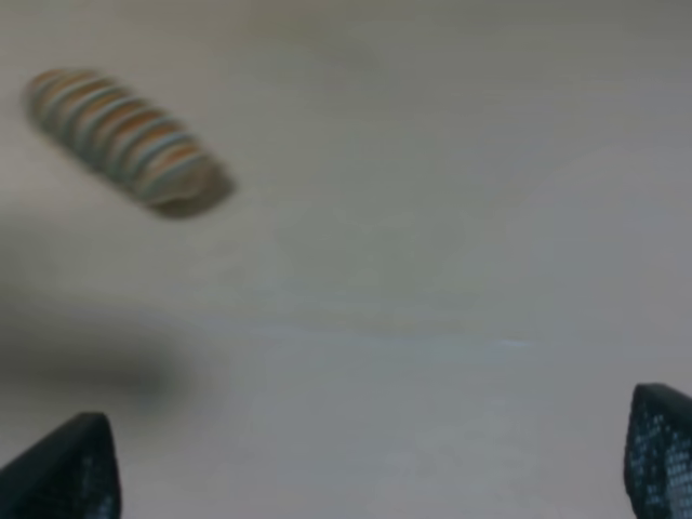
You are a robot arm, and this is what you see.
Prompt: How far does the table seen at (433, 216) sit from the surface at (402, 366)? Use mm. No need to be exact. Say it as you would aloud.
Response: One hundred fourteen millimetres.

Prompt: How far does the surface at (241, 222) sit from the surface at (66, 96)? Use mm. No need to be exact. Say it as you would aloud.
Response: One hundred thirty-nine millimetres.

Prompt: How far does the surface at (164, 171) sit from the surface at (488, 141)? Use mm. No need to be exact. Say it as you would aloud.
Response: Two hundred twenty-nine millimetres.

